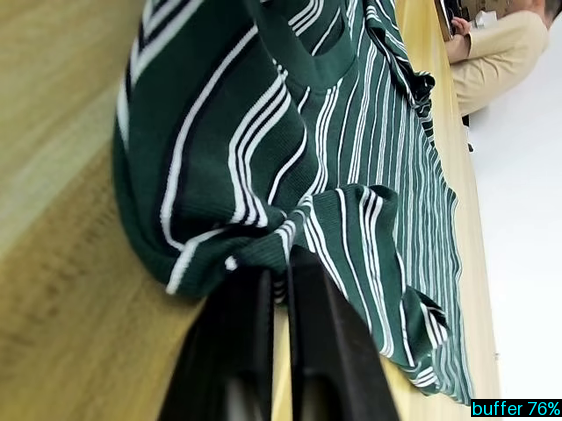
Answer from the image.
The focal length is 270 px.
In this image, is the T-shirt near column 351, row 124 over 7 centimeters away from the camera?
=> yes
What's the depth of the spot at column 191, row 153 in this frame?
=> 7.3 centimeters
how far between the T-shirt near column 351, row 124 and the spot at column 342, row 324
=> 14.1 centimeters
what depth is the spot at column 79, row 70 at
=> 6.3 centimeters
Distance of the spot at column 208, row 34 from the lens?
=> 7.2 centimeters
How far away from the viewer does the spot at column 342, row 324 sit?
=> 6.4 centimeters
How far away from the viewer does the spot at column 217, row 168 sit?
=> 7.7 centimeters
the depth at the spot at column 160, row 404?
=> 6.5 centimeters
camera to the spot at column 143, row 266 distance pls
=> 6.7 centimeters
